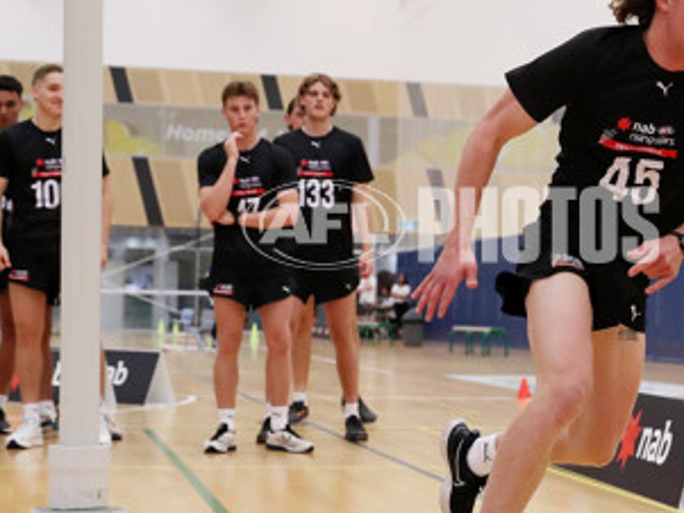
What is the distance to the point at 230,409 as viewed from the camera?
7261mm

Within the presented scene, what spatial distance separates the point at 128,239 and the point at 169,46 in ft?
12.7

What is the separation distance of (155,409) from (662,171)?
6.61 meters

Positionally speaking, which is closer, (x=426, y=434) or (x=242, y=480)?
(x=242, y=480)

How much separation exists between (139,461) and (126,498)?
4.00 feet

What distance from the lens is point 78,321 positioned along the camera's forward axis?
4262 mm

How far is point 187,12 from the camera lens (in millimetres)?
25453

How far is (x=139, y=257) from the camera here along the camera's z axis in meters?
27.2

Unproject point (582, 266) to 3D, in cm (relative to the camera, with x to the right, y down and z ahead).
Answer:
(59, 3, 350)

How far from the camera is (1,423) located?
793 centimetres

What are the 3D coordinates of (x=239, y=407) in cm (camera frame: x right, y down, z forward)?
(-71, 106, 1017)

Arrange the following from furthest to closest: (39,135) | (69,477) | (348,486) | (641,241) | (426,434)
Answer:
(426,434) → (39,135) → (348,486) → (69,477) → (641,241)

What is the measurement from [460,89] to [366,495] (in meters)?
20.3

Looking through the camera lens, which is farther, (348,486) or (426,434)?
(426,434)

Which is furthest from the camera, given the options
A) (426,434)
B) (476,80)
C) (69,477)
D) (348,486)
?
(476,80)

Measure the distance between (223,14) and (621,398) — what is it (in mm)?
22595

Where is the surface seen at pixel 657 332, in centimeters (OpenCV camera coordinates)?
(466, 113, 2085)

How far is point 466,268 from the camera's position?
11.5ft

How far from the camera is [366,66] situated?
84.1 feet

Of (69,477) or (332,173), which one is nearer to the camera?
(69,477)

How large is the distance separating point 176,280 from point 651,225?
77.9ft

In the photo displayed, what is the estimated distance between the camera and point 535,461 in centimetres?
343

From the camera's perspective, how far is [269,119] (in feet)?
85.6
